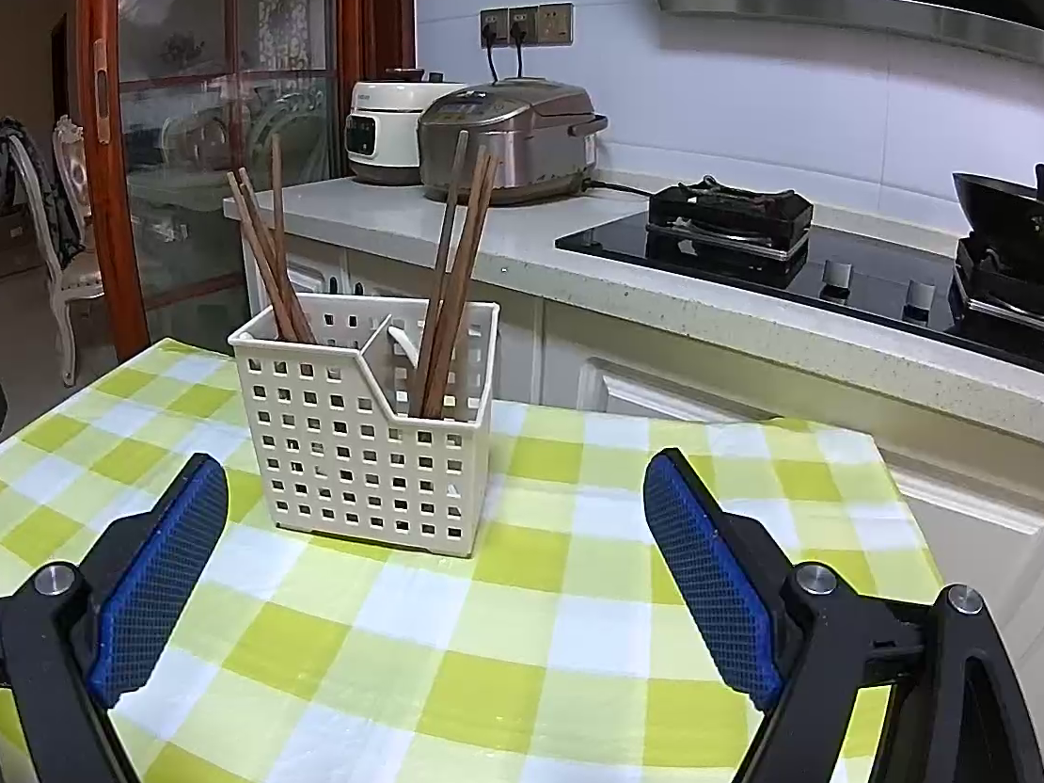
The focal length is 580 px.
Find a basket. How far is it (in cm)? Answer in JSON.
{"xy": [346, 464], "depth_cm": 34.0}
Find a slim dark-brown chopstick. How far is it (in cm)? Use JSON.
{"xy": [435, 294], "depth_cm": 35.3}
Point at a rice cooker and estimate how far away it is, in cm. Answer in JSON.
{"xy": [383, 107], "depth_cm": 115.3}
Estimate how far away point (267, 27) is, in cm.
129.9
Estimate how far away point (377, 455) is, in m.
0.333
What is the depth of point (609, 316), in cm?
62.4
